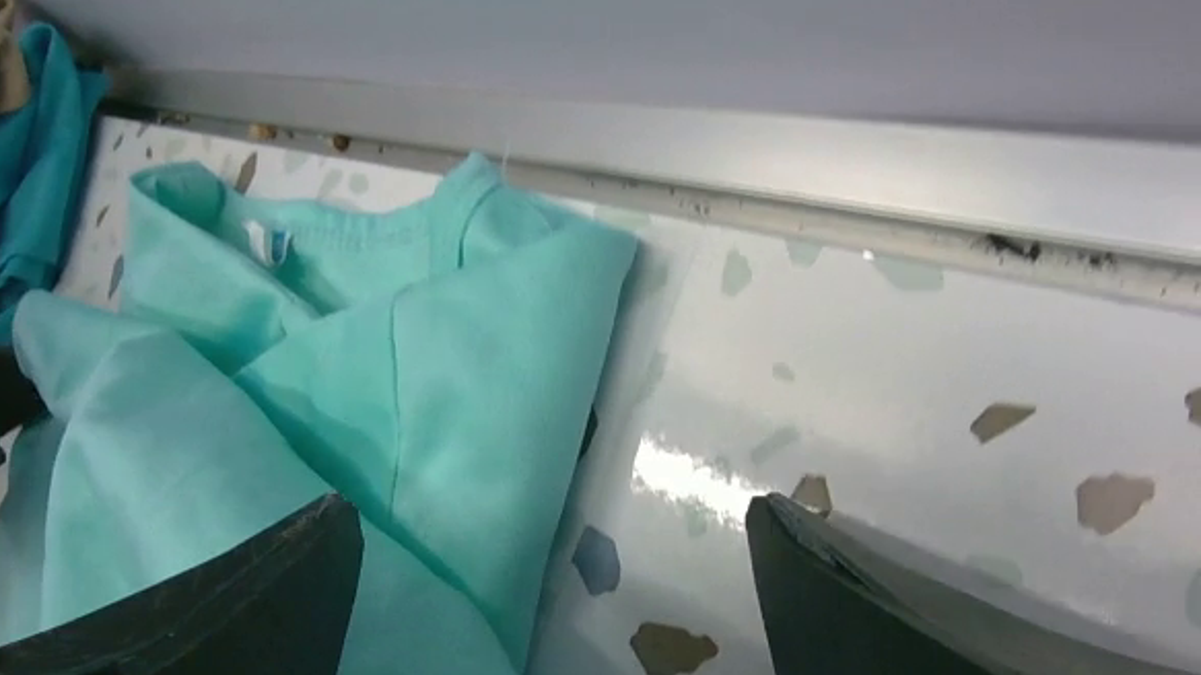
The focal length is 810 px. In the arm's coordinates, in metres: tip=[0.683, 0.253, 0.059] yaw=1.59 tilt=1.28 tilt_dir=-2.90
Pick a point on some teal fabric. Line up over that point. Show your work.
Teal fabric: at (406, 367)
Spot straight below the gripper: (647, 540)
Error right in the image ≈ -0.046 m
Error up in the image ≈ 0.041 m
Image right, in the arm's axes = (cos(yaw), sin(yaw)) = (cos(1.59), sin(1.59)) = (-0.019, 1.000)
Image up, in the arm's axes = (-sin(yaw), cos(yaw)) = (-1.000, -0.019)
Move = error right * image right + error up * image up = -0.046 * (-0.019, 1.000) + 0.041 * (-1.000, -0.019) = (-0.040, -0.047) m
New position = tip + move = (0.683, 0.253) + (-0.040, -0.047) = (0.643, 0.206) m
Length of the move = sqrt((-0.040)^2 + (-0.047)^2) = 0.062 m
Already lined up (within 0.02 m)? 0.062 >= 0.02, so no
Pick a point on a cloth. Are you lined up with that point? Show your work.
Cloth: at (21, 167)
Spot straight below the gripper: (647, 540)
Error right in the image ≈ -0.337 m
Error up in the image ≈ 0.222 m
Image right, in the arm's axes = (cos(yaw), sin(yaw)) = (cos(1.59), sin(1.59)) = (-0.019, 1.000)
Image up, in the arm's axes = (-sin(yaw), cos(yaw)) = (-1.000, -0.019)
Move = error right * image right + error up * image up = -0.337 * (-0.019, 1.000) + 0.222 * (-1.000, -0.019) = (-0.216, -0.341) m
New position = tip + move = (0.683, 0.253) + (-0.216, -0.341) = (0.467, -0.088) m
Length of the move = sqrt((-0.216)^2 + (-0.341)^2) = 0.404 m
Lined up (within 0.02 m)? 0.404 >= 0.02, so no
